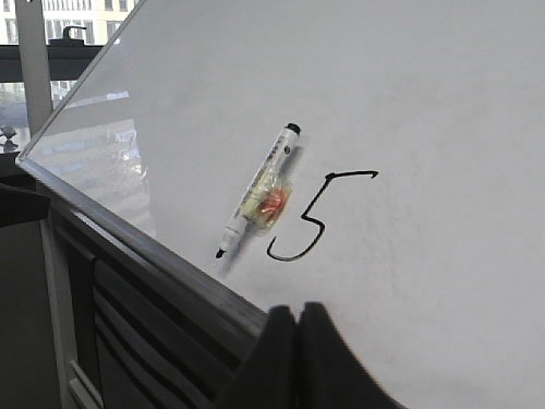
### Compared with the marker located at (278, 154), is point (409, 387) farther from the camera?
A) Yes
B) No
B) No

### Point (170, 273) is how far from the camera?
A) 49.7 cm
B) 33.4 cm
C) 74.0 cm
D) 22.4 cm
A) 49.7 cm

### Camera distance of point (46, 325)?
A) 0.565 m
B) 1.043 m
B) 1.043 m

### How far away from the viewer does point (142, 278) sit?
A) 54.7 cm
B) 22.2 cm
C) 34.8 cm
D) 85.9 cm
A) 54.7 cm

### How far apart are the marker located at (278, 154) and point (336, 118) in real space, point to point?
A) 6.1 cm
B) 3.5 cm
A) 6.1 cm

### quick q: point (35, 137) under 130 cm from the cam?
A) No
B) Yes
B) Yes

